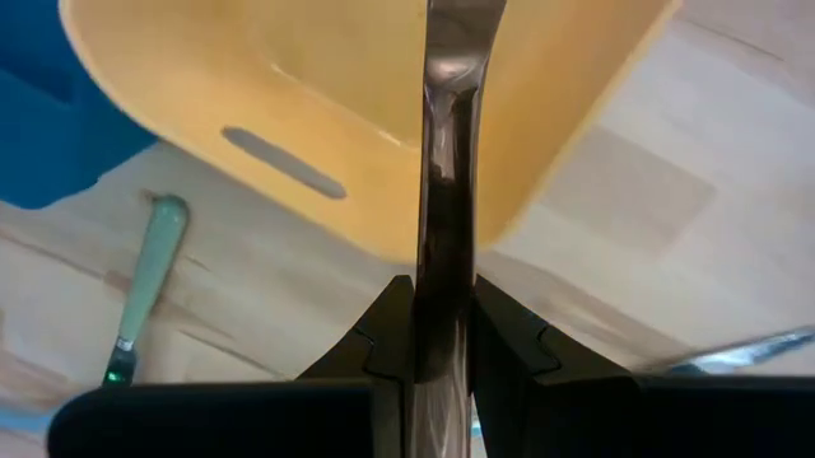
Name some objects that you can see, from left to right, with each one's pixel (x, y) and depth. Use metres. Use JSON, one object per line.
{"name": "blue plastic container", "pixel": [59, 132], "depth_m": 0.194}
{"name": "green handled utensil", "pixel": [168, 222], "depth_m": 0.224}
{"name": "yellow plastic bin", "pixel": [335, 85], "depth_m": 0.189}

